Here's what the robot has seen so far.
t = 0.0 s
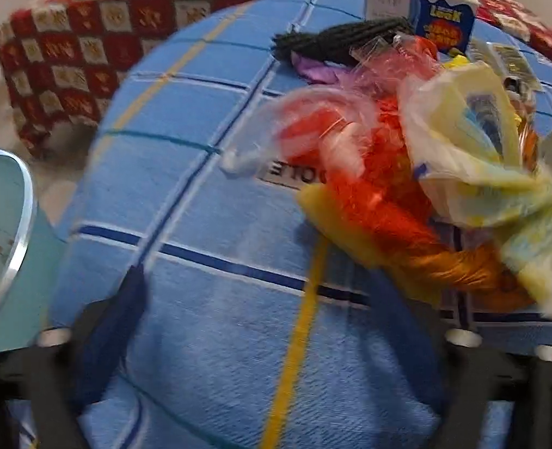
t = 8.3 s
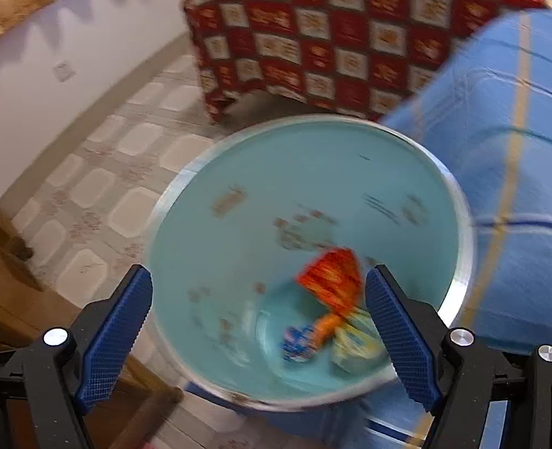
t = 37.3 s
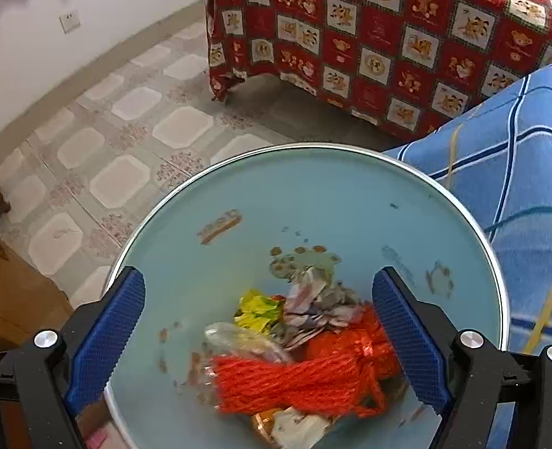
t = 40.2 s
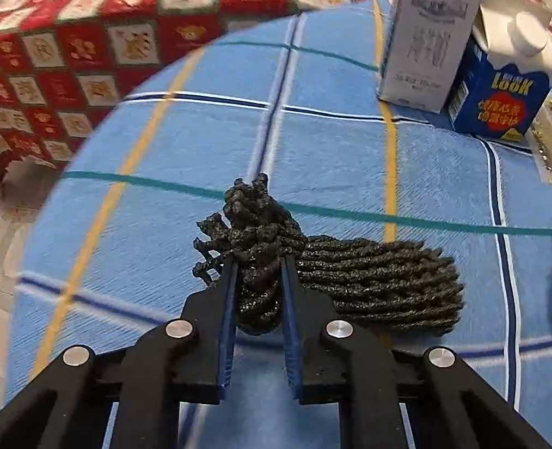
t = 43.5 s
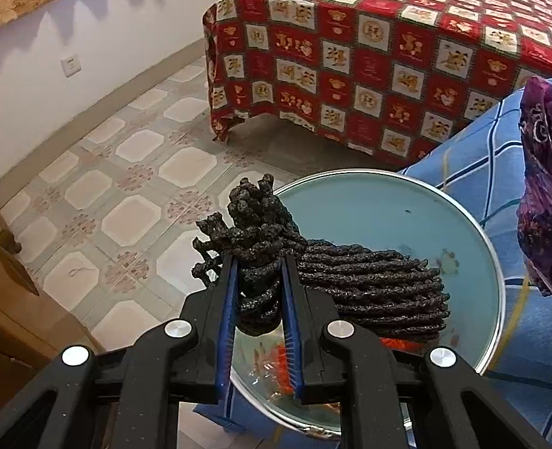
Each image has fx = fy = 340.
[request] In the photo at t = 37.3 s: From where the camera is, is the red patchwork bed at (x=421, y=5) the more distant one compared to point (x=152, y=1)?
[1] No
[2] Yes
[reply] 1
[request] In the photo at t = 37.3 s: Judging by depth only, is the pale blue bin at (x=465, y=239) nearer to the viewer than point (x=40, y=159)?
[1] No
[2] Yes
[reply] 2
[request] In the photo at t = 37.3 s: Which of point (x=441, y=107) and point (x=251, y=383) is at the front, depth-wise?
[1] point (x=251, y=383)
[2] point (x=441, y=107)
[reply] 1
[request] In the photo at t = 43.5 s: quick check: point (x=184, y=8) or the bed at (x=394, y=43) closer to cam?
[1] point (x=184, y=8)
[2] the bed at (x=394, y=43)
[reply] 2
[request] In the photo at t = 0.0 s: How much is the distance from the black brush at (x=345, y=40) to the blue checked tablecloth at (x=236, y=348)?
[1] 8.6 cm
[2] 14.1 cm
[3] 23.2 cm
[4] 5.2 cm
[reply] 3
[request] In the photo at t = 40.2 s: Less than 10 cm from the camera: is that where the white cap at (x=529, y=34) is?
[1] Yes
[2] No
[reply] 2
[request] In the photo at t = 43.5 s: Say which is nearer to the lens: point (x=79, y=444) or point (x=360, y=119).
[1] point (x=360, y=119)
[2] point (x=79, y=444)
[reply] 2
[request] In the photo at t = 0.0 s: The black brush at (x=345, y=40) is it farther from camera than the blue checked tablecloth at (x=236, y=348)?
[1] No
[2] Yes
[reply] 2
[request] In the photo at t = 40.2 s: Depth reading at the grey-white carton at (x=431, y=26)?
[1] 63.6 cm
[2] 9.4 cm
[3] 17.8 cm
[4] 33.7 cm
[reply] 3
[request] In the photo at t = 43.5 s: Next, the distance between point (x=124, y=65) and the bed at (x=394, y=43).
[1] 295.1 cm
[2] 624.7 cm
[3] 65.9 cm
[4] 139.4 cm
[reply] 4
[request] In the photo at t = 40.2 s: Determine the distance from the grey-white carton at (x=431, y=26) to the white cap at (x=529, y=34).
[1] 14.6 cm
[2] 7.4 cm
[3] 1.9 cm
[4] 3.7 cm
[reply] 2
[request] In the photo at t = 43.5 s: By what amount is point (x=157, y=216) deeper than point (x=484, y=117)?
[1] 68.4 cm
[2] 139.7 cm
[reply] 1
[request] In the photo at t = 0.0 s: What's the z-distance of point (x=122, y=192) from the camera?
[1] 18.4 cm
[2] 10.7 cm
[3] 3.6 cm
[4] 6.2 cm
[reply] 1
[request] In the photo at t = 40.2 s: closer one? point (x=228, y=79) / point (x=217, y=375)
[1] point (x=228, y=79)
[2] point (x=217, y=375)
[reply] 2
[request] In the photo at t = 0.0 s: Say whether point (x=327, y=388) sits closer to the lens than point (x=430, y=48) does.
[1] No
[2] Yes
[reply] 2
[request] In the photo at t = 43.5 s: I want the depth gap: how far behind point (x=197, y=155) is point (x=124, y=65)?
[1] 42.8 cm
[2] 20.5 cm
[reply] 2
